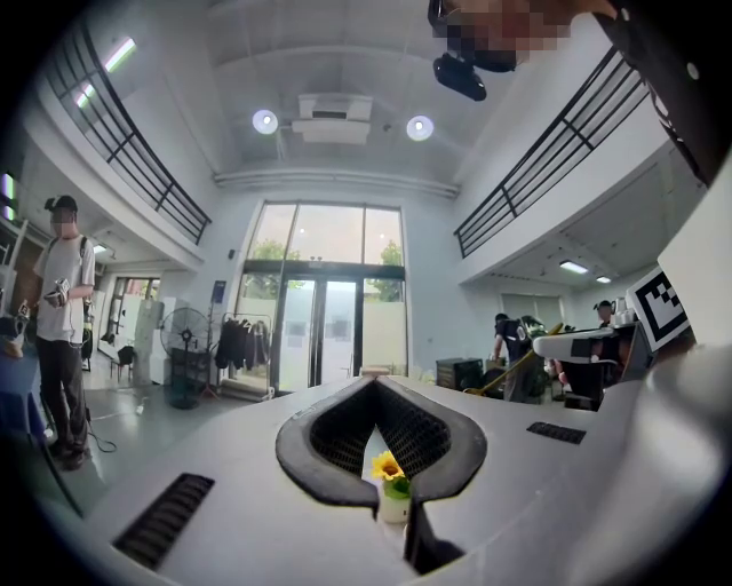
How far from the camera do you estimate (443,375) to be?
2441 mm

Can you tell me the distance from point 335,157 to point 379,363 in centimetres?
496.9

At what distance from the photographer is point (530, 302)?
3752 mm

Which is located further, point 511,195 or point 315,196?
point 315,196

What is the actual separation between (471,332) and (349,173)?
4.38 m

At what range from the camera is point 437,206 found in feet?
13.65

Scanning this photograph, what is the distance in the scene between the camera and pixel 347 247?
3.71m

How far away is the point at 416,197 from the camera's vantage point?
4151mm

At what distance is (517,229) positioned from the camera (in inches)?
81.49

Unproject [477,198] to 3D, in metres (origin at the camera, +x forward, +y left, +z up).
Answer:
(3.152, -2.275, 2.010)

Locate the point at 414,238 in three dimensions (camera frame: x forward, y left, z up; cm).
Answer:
(374.7, -95.2, 118.7)

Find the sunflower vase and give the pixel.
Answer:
(394, 501)

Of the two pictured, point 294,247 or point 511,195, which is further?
point 294,247

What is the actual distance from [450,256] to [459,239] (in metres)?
0.52

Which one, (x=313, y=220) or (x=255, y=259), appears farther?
(x=313, y=220)

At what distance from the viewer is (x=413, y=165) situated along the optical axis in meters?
3.87

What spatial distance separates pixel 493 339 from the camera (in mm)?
3342

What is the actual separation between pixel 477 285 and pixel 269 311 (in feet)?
14.83
